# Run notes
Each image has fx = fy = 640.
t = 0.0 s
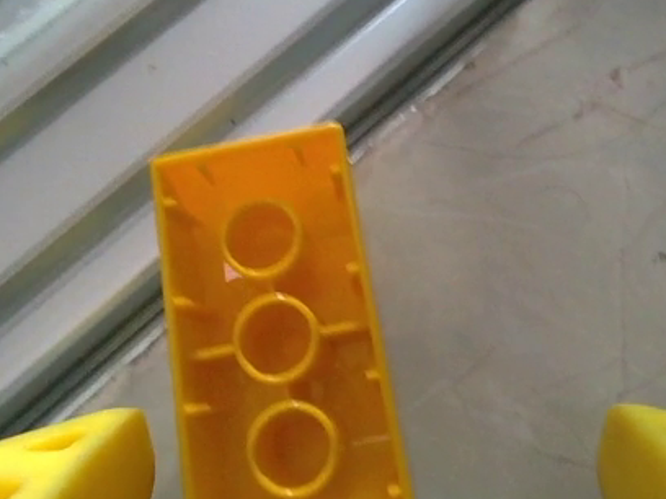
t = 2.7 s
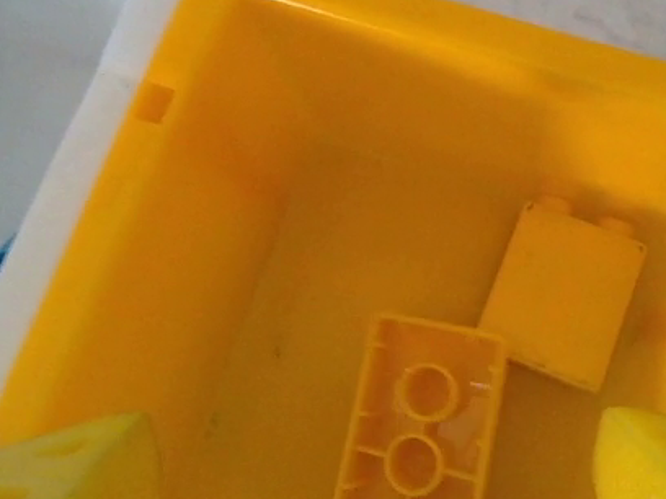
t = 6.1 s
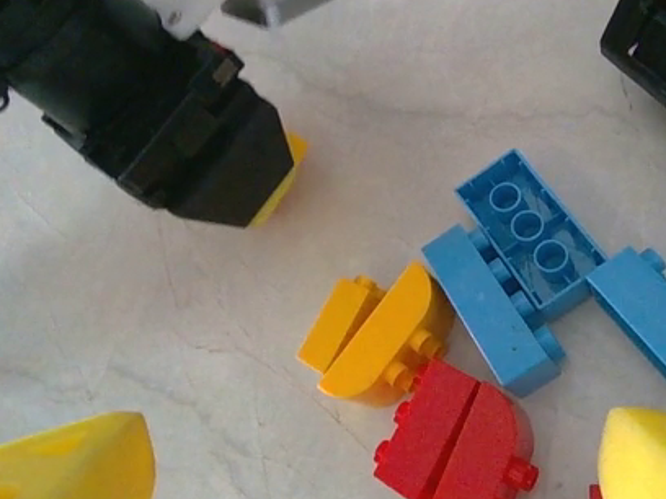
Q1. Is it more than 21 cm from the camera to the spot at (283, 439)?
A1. Yes.

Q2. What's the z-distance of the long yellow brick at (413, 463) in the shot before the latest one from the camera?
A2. 14.4 cm.

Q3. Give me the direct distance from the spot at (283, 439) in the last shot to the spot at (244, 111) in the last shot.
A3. 14.5 cm.

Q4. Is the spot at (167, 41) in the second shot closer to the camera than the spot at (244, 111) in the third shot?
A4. Yes.

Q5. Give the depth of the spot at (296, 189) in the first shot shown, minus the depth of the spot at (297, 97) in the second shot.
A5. -4.6 cm.

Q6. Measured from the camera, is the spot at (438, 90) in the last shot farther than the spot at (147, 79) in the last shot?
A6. Yes.

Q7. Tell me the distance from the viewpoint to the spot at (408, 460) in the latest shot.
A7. 23.1 cm.

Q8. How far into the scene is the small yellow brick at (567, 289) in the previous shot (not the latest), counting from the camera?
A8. 15.2 cm.

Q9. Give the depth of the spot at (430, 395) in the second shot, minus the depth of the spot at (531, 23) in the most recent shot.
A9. -16.0 cm.

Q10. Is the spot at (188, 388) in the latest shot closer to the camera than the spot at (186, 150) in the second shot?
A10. No.

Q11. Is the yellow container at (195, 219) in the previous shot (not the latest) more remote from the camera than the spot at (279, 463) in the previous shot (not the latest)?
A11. No.

